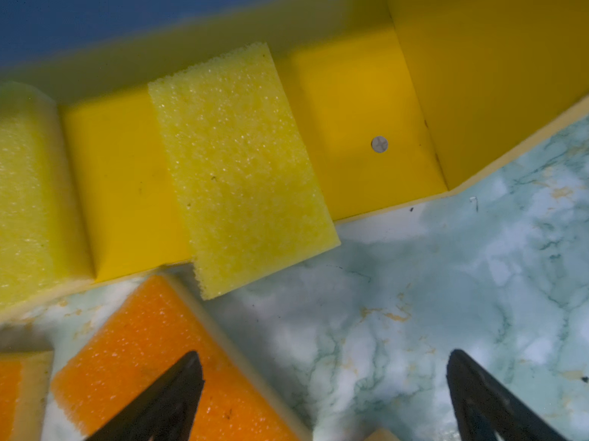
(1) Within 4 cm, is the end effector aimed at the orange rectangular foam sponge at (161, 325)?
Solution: No.
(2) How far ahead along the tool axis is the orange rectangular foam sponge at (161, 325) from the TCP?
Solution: The orange rectangular foam sponge at (161, 325) lies ahead of the gripper tips, along the gripper axis, by 30 mm.
